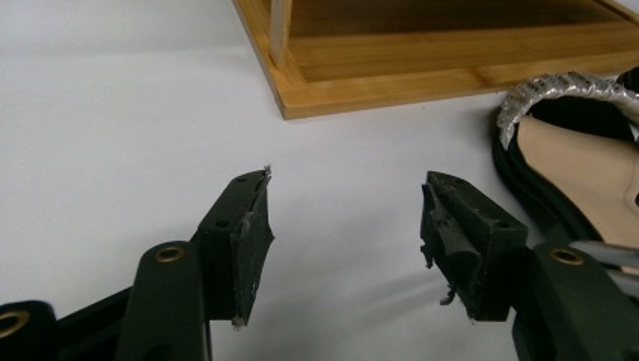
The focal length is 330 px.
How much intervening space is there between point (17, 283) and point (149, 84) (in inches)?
4.71

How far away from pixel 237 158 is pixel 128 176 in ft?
0.165

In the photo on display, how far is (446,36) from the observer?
279mm

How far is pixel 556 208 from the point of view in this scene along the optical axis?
15.6 centimetres

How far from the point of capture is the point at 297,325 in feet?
0.407

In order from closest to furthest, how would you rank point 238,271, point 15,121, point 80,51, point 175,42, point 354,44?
point 238,271
point 15,121
point 80,51
point 175,42
point 354,44

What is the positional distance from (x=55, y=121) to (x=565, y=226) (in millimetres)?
250

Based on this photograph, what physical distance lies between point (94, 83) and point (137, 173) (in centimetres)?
7.4

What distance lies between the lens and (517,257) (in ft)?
0.235

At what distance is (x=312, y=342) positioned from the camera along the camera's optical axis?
0.398 ft

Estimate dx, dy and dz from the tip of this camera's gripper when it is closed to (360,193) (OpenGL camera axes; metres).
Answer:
(0.011, 0.000, -0.056)

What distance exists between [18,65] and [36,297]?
0.142 meters

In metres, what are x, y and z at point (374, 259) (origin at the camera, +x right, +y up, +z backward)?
(0.025, -0.036, -0.147)

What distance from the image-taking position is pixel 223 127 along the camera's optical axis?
18.0 centimetres

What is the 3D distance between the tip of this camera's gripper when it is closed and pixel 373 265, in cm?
4.7

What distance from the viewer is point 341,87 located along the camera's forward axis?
0.671ft

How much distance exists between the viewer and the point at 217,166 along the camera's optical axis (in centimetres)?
16.3

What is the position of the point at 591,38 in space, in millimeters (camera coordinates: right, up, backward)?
(282, 146, -334)

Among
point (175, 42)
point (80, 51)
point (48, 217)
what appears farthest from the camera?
point (175, 42)

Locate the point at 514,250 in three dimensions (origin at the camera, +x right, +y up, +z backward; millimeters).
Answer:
(43, -16, -71)

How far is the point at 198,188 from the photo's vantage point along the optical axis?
0.153 meters

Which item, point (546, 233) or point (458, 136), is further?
point (458, 136)

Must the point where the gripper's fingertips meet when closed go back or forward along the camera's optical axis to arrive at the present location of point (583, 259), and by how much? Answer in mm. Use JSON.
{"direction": "back", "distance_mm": 47}

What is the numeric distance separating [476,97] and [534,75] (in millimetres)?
61

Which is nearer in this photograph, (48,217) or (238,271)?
(238,271)

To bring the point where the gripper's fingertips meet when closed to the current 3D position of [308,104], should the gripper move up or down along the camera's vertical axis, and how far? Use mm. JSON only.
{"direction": "up", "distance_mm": 51}

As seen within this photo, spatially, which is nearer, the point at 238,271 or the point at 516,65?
the point at 238,271
